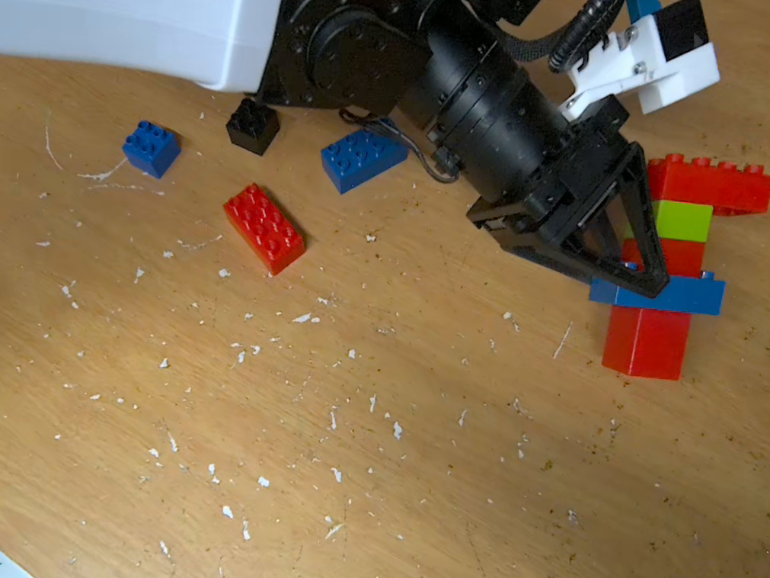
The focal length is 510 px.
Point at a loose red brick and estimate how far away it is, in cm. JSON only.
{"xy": [264, 227], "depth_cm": 38.5}
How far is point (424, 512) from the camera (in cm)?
33.1
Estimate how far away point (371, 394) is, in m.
0.359
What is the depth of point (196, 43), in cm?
21.5
